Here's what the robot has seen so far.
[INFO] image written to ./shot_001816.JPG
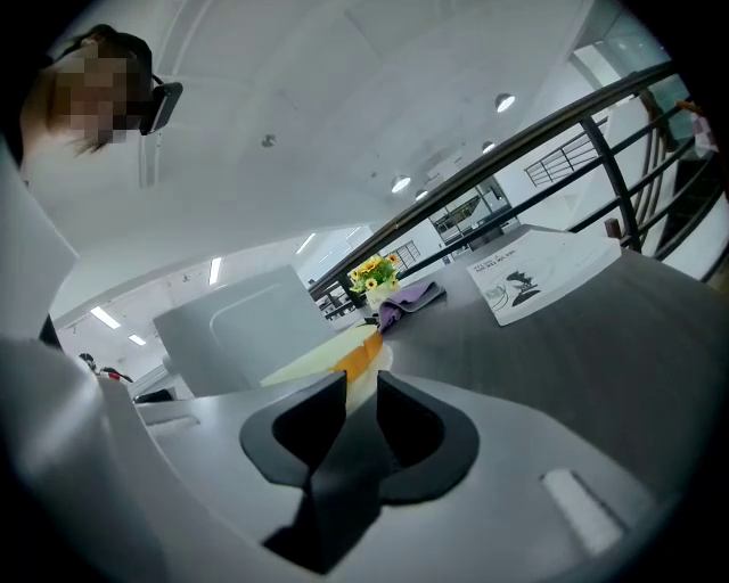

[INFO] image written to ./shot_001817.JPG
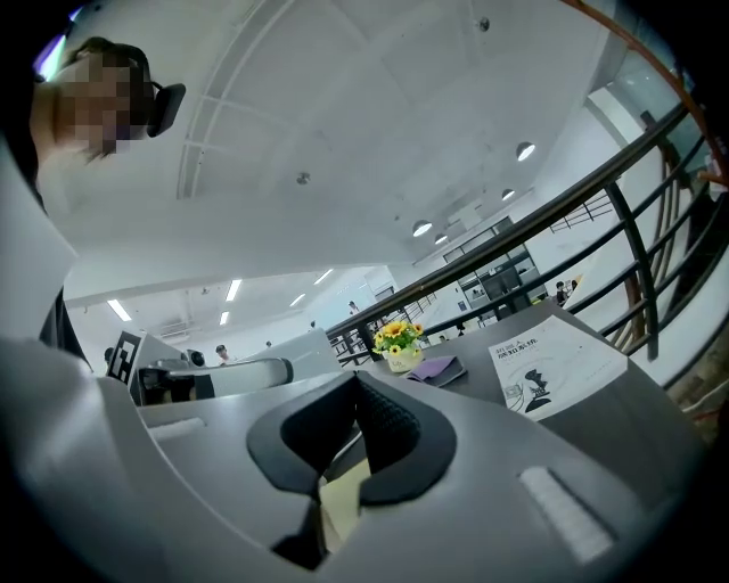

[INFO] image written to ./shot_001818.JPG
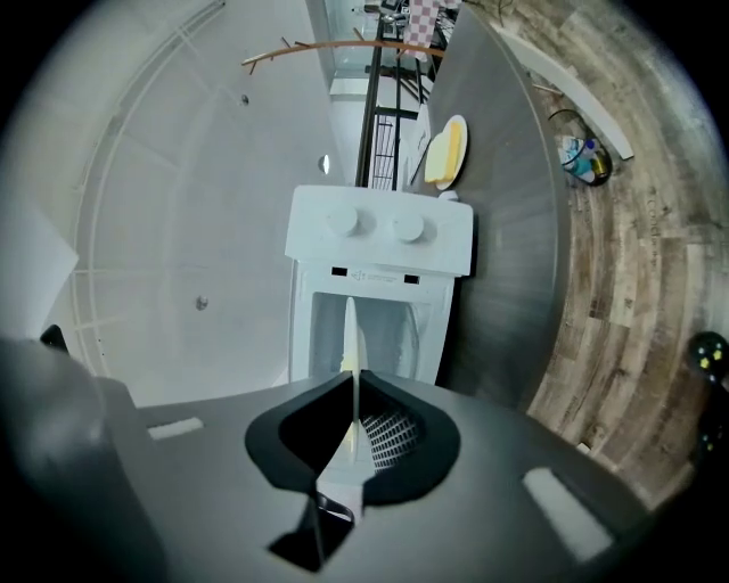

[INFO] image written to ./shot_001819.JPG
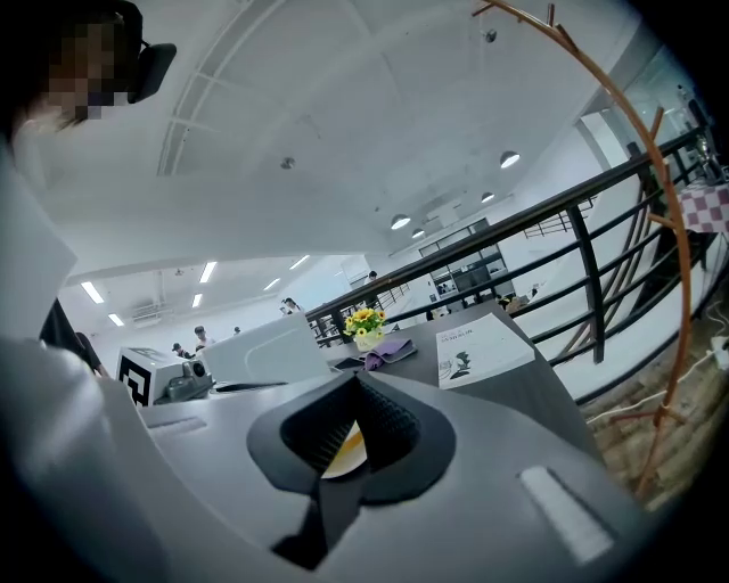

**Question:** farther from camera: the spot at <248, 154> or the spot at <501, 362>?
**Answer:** the spot at <248, 154>

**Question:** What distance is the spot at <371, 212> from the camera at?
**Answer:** 4.97 metres

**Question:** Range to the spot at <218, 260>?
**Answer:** 1.90 metres

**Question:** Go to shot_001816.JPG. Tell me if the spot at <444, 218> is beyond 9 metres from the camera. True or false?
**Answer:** false

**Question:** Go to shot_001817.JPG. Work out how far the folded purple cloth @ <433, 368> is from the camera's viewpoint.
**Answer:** 0.41 metres

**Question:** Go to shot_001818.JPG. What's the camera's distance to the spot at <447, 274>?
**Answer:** 0.22 metres

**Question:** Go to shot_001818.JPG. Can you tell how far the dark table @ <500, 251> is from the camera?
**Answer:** 0.17 metres

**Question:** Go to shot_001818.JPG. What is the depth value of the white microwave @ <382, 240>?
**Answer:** 0.20 metres

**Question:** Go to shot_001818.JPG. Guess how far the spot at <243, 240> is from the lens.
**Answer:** 3.17 metres

